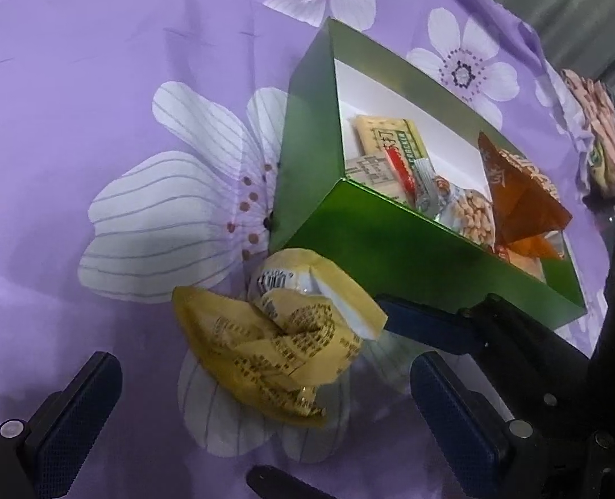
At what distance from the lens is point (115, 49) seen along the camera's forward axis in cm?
18.7

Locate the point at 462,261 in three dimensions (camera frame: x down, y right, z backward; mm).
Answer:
(6, 80, -169)

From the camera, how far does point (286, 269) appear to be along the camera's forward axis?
0.136 m

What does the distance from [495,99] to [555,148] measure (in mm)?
178

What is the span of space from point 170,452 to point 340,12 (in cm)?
54.5

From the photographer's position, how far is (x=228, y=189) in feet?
0.612

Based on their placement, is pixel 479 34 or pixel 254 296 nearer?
pixel 254 296

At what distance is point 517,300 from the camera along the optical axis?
0.674 ft

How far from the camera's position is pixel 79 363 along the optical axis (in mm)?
106

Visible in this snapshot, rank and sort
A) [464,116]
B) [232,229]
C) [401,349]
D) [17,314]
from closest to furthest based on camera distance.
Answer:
1. [17,314]
2. [232,229]
3. [401,349]
4. [464,116]

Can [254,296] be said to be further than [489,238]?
No

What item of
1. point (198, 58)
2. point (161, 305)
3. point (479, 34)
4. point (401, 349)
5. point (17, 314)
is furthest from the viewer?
point (479, 34)

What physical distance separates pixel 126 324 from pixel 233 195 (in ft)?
0.303

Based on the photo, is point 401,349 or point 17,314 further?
point 401,349

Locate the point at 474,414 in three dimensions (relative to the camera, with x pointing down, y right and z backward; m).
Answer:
(0.041, 0.043, -0.074)

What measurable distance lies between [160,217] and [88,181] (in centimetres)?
4.1

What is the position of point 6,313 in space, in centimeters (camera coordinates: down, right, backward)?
(2.5, -11.4, -9.6)

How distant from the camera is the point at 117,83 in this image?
0.571ft

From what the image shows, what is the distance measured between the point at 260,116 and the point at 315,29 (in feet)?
0.857

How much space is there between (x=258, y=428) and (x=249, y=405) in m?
0.015

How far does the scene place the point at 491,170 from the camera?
0.654ft

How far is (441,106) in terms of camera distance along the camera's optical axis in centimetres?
30.1

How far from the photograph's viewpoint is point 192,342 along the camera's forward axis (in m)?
0.131
